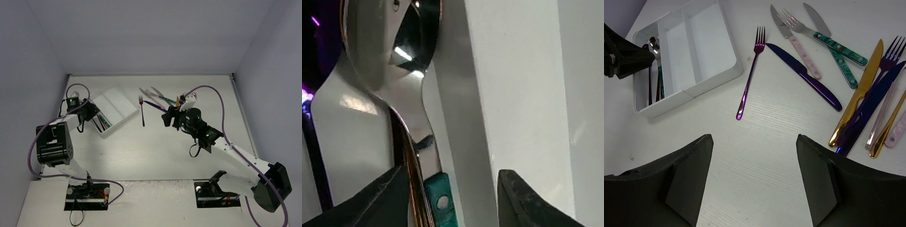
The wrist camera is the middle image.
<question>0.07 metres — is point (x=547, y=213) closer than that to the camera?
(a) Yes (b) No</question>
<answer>b</answer>
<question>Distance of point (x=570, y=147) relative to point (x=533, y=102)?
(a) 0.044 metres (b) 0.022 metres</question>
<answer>a</answer>
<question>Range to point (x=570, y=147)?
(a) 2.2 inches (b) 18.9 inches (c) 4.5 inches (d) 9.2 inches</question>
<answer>d</answer>
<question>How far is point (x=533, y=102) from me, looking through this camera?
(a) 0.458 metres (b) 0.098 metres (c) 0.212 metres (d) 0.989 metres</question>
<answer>c</answer>
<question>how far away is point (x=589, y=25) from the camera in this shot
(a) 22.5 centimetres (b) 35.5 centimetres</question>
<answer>a</answer>
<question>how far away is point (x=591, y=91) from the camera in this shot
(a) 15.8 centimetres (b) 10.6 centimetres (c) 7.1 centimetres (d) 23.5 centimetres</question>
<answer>d</answer>
